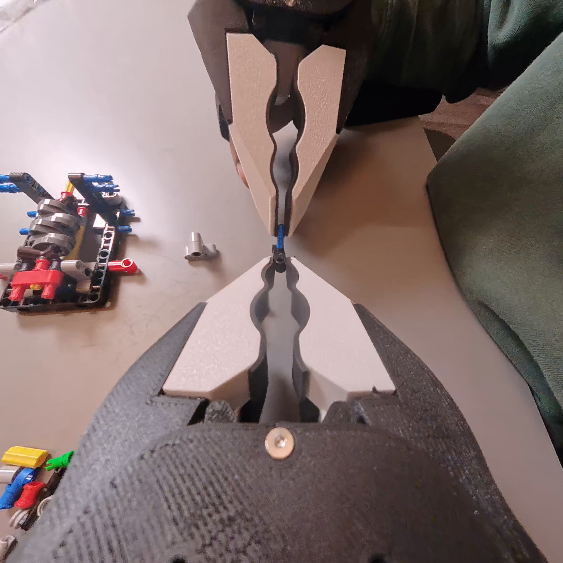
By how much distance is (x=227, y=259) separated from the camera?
0.600 ft

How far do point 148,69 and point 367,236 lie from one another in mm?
308

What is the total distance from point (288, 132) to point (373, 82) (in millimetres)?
116

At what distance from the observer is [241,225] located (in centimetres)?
19.7

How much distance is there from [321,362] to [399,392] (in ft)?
0.072

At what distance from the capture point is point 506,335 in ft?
0.537

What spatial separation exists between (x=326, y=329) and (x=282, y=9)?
156mm

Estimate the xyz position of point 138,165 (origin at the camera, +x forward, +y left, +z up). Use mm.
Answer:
(211, 127, 104)

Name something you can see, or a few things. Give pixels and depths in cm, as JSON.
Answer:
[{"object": "small black connector", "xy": [279, 254], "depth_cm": 14.7}, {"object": "partly built model", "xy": [64, 244], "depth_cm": 14.6}]

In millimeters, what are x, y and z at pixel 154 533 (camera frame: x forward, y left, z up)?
(39, 21, -42)

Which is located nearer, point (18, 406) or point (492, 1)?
point (18, 406)

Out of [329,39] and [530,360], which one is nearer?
[329,39]

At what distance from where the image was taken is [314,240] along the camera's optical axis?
19.8 centimetres

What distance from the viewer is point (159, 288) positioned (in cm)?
16.8

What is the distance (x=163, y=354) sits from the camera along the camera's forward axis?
0.243 ft

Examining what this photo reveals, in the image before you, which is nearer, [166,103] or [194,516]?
[194,516]

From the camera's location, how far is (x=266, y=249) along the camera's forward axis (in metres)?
0.190

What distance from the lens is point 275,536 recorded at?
0.039 m
